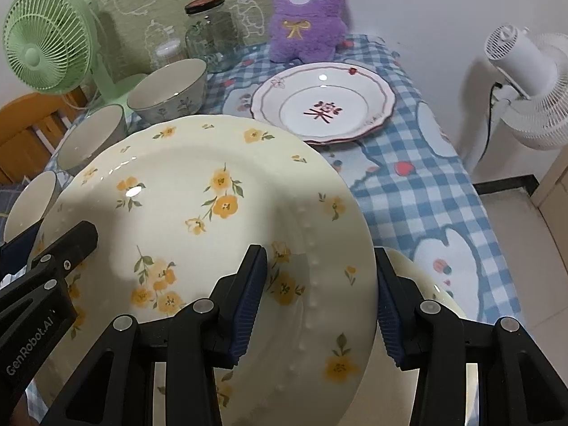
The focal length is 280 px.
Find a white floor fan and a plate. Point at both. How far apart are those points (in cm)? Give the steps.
White floor fan: at (533, 66), depth: about 37.7 cm
Plate: at (321, 102), depth: about 36.4 cm
Gap in the image plane: about 43.3 cm
Depth gap = 37.7 - 36.4 = 1.3 cm
Total distance = sqrt(gap in the image plane^2 + depth gap^2) = sqrt(43.3^2 + 1.3^2) = 43.3 cm
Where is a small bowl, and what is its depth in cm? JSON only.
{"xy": [159, 92], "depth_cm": 36.4}
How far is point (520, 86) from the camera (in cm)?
43.4
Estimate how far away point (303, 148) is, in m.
0.137
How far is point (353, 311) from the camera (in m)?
0.091
